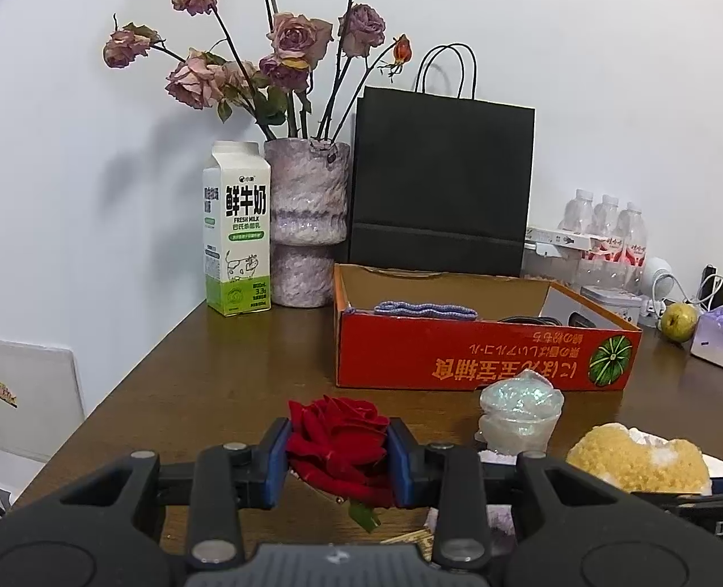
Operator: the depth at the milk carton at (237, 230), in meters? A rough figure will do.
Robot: It's 0.53 meters away.
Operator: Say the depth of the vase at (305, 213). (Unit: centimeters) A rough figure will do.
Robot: I'd estimate 57 centimeters.
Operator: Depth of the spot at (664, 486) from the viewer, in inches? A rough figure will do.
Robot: Approximately 7 inches.
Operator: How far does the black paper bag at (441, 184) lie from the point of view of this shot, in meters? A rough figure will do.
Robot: It's about 0.58 meters away.
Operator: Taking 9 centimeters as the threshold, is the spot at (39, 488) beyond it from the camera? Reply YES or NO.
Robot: YES
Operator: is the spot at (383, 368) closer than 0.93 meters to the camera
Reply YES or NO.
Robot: YES
